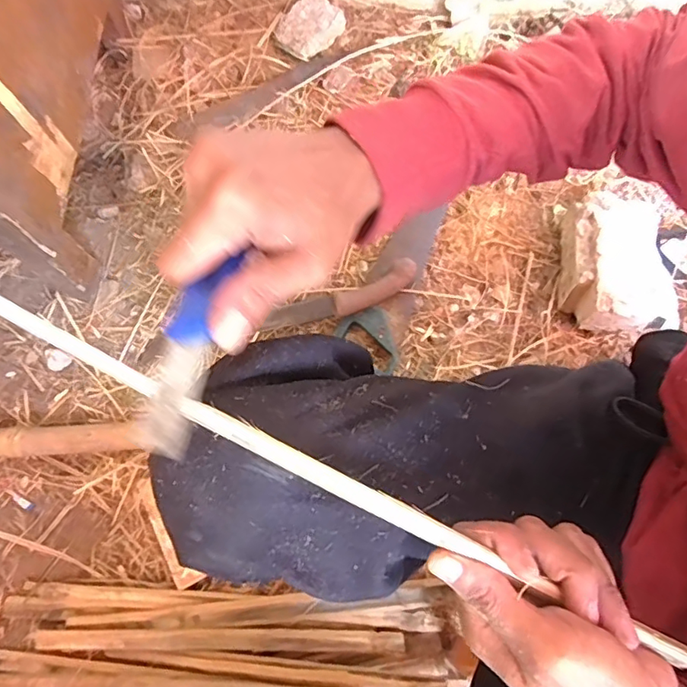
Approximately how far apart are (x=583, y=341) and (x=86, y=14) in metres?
0.86

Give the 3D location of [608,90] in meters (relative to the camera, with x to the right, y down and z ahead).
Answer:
(0.152, -0.146, 0.297)

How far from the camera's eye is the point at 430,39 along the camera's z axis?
88.7cm

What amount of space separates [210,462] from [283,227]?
11.5 cm

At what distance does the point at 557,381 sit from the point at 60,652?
0.71 meters

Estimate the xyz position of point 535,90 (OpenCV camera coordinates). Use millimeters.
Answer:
(109, -143, 294)

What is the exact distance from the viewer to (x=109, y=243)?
83.6cm

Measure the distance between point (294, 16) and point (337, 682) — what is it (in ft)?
3.27

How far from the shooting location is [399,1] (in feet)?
2.94

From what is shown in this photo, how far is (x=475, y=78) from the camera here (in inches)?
11.48

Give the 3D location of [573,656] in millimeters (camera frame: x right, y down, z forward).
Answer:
(95, 130, 217)

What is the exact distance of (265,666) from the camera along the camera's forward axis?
2.092 ft

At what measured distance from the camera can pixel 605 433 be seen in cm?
37.6

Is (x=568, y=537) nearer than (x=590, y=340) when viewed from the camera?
Yes

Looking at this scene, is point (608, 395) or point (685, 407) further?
point (608, 395)

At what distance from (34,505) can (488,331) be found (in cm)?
70.9

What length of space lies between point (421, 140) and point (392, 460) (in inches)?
6.79

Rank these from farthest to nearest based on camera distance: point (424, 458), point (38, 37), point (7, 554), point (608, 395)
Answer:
point (7, 554) > point (38, 37) > point (608, 395) > point (424, 458)

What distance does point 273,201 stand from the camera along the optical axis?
0.23 meters

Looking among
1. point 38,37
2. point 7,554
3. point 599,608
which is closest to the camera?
point 599,608

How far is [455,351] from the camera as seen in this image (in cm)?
78.2

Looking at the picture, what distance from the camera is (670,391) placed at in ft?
1.15
